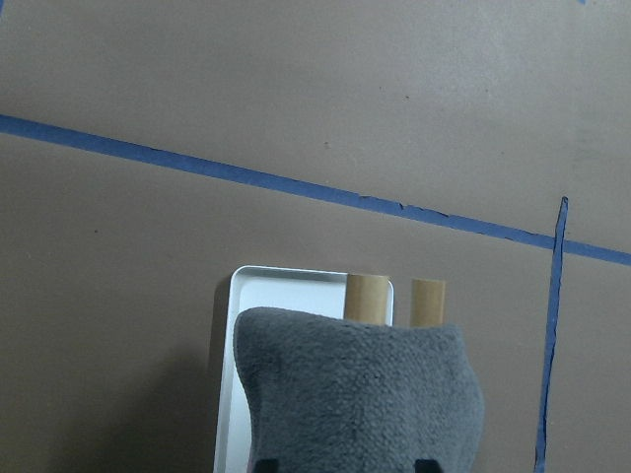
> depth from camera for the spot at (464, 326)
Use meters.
0.327 m
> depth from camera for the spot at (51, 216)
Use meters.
0.259 m
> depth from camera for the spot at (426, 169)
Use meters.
0.327 m
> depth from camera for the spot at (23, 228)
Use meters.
0.255 m
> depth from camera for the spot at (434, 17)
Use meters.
0.338 m
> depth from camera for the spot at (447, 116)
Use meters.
0.335 m
